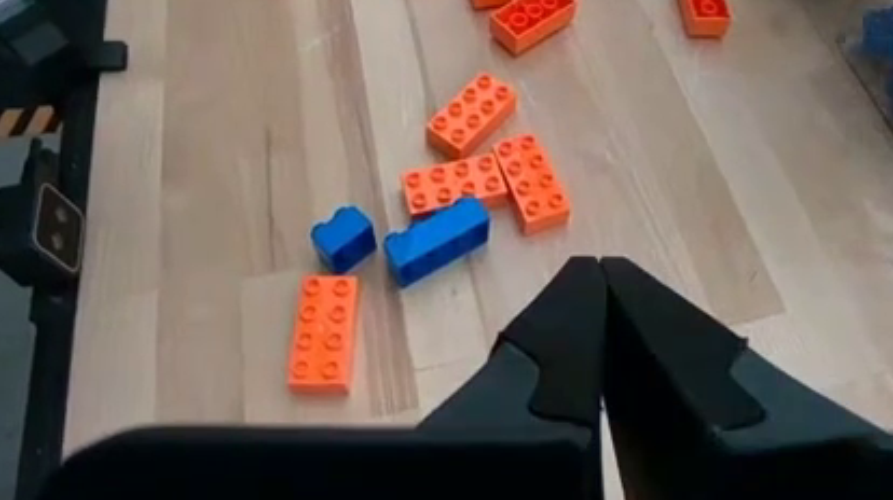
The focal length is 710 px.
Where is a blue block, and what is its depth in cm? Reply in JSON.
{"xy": [445, 233], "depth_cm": 42.0}
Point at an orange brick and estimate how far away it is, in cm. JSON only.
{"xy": [326, 313], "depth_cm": 39.8}
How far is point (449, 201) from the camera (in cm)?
44.4
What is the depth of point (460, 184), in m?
0.45
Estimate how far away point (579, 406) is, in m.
0.06
